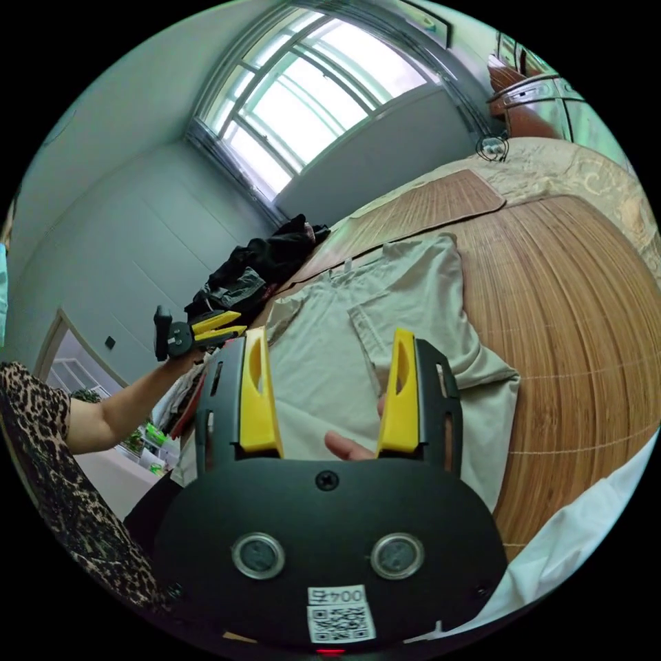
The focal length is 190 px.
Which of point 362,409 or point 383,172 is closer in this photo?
point 362,409

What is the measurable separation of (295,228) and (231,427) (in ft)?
4.224

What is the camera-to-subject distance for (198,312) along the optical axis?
1043 mm

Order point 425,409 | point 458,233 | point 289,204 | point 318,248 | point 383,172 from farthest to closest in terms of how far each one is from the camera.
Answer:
point 289,204, point 383,172, point 318,248, point 458,233, point 425,409

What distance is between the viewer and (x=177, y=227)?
1649 mm

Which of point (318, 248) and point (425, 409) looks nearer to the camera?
point (425, 409)

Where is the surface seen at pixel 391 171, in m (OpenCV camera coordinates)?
(0.514, -1.448, 1.290)

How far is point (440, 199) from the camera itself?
47.9 centimetres

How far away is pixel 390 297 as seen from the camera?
309 millimetres

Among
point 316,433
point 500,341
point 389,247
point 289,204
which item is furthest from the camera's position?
point 289,204

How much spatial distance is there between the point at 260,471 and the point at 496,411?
0.537 ft

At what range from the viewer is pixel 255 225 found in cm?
235.5

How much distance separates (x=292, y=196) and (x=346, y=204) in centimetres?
79.6

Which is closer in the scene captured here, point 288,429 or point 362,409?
point 362,409

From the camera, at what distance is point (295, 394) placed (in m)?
0.299

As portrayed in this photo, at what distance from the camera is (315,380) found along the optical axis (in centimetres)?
29.2

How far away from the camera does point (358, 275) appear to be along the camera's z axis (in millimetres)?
441

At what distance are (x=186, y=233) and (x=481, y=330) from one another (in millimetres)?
2787

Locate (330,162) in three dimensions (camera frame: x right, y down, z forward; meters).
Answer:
(-0.026, -1.763, 1.486)

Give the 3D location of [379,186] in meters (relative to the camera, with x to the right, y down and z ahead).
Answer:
(0.427, -1.393, 1.449)

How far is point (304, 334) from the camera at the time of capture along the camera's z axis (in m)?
0.424

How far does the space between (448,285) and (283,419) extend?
0.307 meters

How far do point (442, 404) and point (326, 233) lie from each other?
4.486 feet
